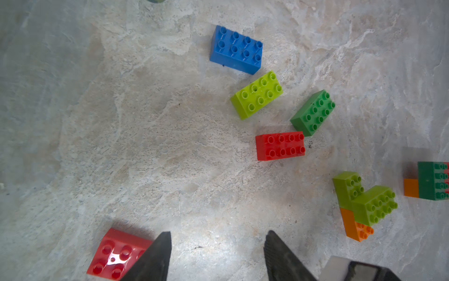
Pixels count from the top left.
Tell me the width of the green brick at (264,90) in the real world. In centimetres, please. 3.0 centimetres
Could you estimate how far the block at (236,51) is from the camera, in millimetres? 185 millimetres
